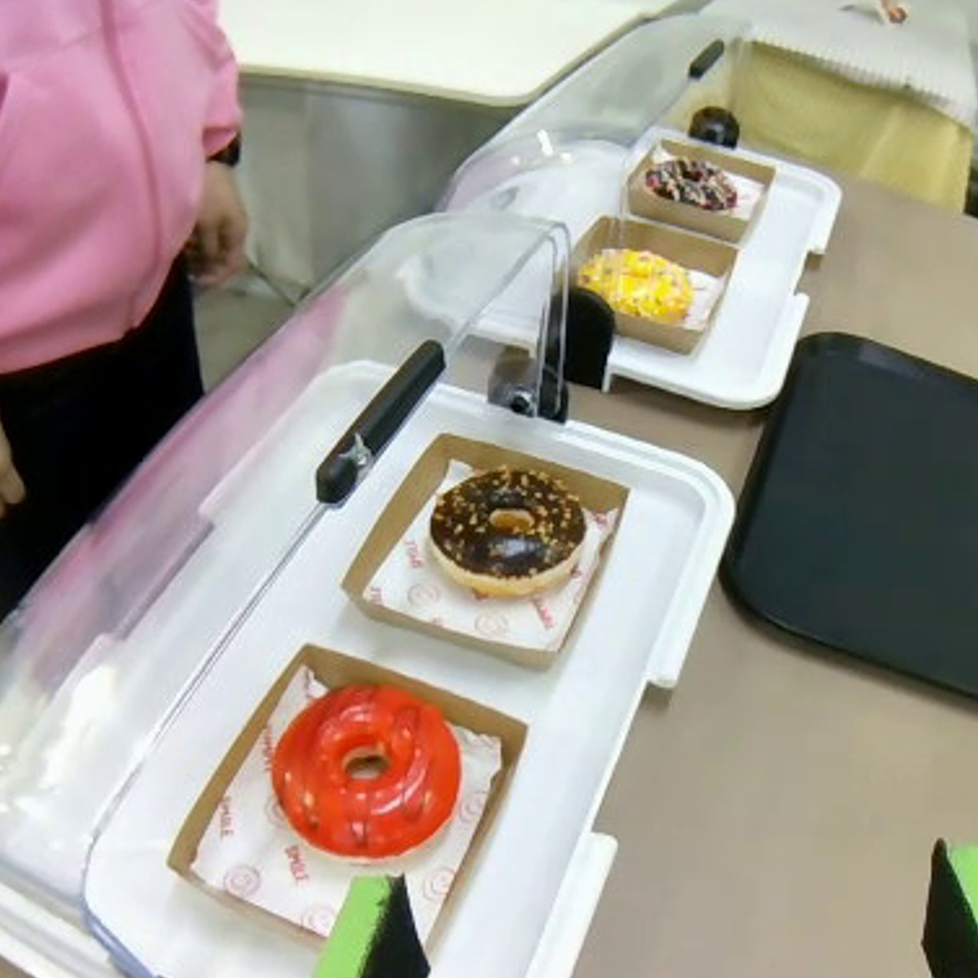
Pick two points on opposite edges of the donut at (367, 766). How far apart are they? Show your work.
Physical size ≈ 8.9 cm
Opposite edges: (273, 773), (457, 773)
Size in the image = 457 - 273 = 184 px
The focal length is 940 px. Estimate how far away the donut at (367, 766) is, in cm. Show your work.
Distance = focal length · physical size / size in the image = 940 · 8.9 / 184 = 45.5 cm
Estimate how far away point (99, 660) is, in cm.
29.9
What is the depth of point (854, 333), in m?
0.805
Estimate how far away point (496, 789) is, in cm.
45.6
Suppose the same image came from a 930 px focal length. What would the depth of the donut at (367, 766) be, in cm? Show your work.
Distance = focal length · physical size / size in the image = 930 · 8.9 / 184 = 45.0 cm
